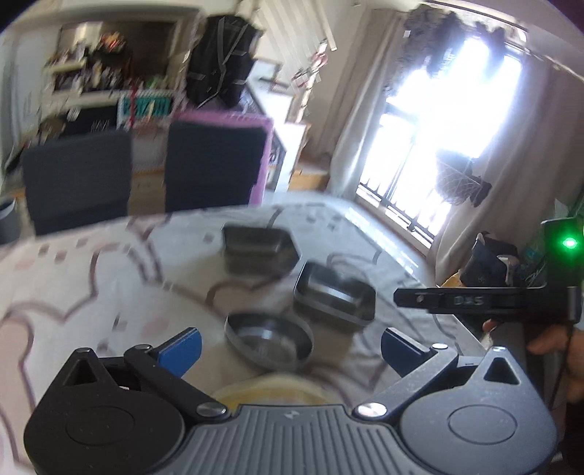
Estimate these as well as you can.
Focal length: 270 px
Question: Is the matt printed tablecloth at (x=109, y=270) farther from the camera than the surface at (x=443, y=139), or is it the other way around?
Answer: surface at (x=443, y=139)

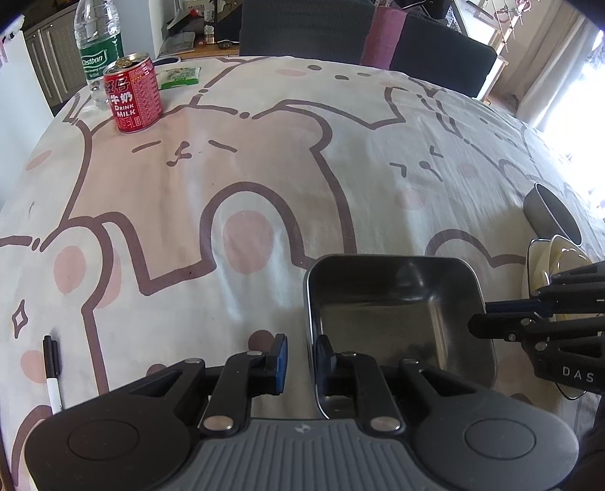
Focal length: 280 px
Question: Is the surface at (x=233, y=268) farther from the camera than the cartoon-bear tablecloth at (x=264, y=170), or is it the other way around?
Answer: cartoon-bear tablecloth at (x=264, y=170)

